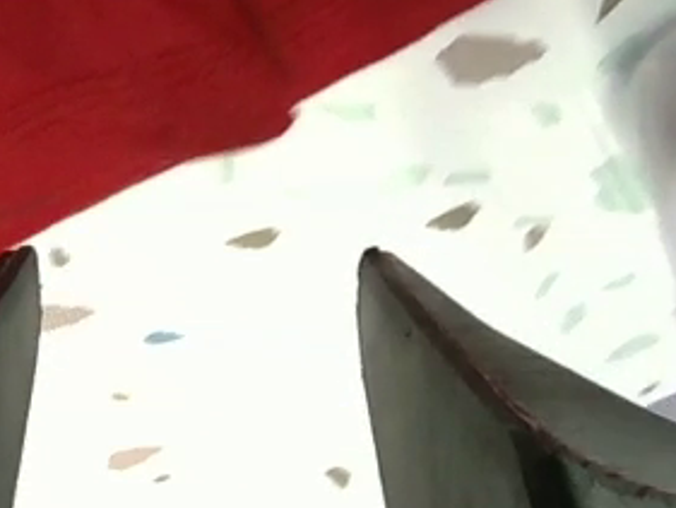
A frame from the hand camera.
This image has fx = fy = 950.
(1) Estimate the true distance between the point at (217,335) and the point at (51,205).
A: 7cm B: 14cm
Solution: A
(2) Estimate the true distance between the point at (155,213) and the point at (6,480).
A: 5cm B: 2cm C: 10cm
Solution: C
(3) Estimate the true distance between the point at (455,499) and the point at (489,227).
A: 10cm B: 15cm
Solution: B
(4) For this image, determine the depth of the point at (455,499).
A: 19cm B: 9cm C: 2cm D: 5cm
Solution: B
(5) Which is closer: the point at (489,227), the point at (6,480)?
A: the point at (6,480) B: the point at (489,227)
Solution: A
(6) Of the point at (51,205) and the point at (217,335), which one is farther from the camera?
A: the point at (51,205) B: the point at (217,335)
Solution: B
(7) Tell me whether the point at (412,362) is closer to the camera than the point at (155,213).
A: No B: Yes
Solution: B
